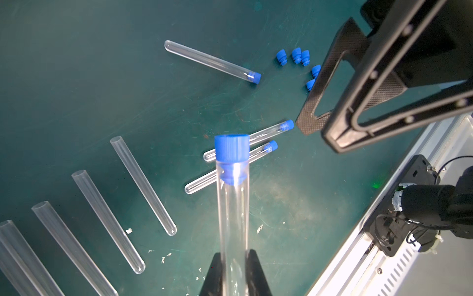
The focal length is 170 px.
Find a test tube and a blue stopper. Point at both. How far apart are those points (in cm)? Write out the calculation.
Test tube: pixel (117, 142), depth: about 23.3 cm
Blue stopper: pixel (296, 52), depth: about 29.7 cm
Gap across the image: about 31.7 cm
Depth gap = 29.7 - 23.3 = 6.4 cm
Total distance = sqrt(gap across the image^2 + depth gap^2) = sqrt(31.7^2 + 6.4^2) = 32.3 cm
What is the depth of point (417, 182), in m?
0.323
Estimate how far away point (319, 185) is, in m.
0.290
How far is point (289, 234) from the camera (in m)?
0.270
